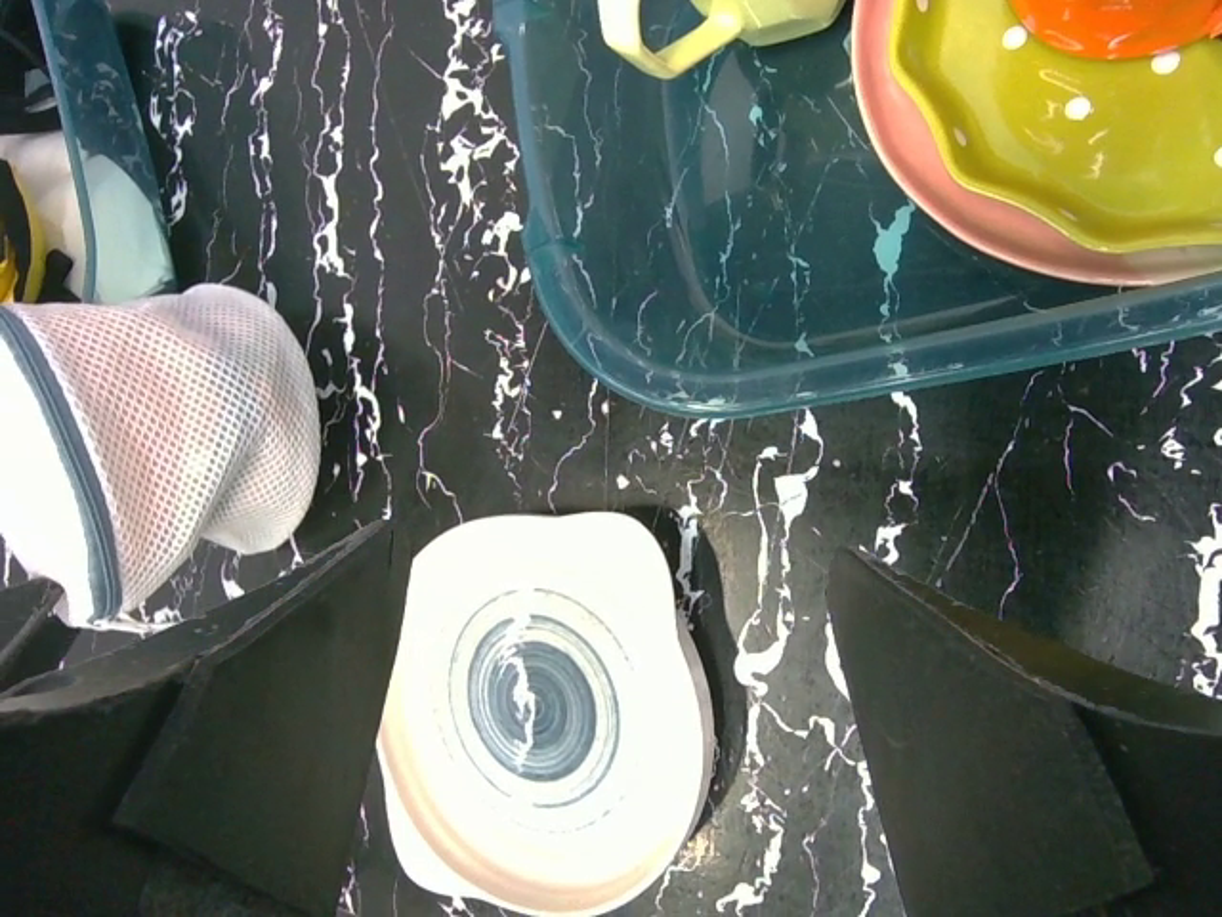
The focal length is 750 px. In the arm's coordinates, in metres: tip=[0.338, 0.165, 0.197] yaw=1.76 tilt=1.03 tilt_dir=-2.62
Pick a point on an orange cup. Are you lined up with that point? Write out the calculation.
Orange cup: at (1104, 29)
Where the gripper would land if it went straight down: (827, 538)
Offset right in the picture ≈ 0.103 m
Offset up in the picture ≈ 0.164 m
Picture right, in the arm's axes = (cos(yaw), sin(yaw)) = (cos(1.76), sin(1.76)) = (-0.188, 0.982)
Picture up, in the arm's axes = (-sin(yaw), cos(yaw)) = (-0.982, -0.188)
Move = offset right · picture right + offset up · picture up = 0.103 · (-0.188, 0.982) + 0.164 · (-0.982, -0.188) = (-0.180, 0.070) m
Goal = tip + move = (0.338, 0.165) + (-0.180, 0.070) = (0.158, 0.235) m
Length of the move = √((-0.180)² + 0.070²) = 0.193 m
Lined up (within 0.02 m)? 0.193 ≥ 0.02, so no
